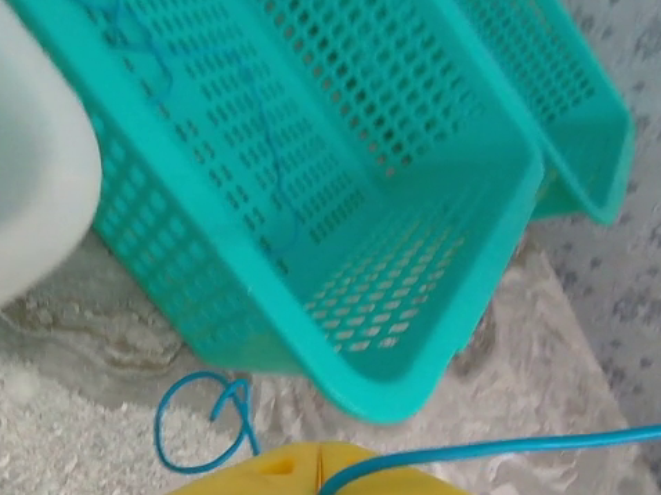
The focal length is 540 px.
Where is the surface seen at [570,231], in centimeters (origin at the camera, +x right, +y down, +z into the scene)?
(26.4, -1.7, 60.7)

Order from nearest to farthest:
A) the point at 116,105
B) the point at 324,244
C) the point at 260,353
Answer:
1. the point at 116,105
2. the point at 260,353
3. the point at 324,244

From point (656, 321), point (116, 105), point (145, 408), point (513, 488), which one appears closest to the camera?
point (116, 105)

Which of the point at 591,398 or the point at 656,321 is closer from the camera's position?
the point at 591,398

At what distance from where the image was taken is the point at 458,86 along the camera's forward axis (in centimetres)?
34.9

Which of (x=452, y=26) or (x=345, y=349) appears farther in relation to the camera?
(x=452, y=26)

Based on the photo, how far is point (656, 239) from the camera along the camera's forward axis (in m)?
0.56

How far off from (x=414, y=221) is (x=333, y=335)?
0.395ft

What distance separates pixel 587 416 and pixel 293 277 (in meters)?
0.32

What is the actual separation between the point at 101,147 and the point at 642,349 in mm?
587

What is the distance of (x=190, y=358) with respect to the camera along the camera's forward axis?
0.25 m

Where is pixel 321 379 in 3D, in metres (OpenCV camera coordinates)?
(-0.003, 0.038, 0.155)

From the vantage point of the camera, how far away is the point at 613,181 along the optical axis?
0.42 m

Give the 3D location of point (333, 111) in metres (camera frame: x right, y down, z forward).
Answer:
(0.002, -0.093, 0.377)

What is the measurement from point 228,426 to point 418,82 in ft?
0.79

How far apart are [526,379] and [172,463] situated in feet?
1.00

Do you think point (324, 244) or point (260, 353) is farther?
point (324, 244)

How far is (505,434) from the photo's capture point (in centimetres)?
38.3

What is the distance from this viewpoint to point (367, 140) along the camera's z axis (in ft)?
1.24

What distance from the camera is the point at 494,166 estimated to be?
0.34m

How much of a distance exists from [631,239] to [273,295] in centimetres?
52.9

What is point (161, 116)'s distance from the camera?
0.29 metres

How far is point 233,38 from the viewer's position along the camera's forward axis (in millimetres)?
357
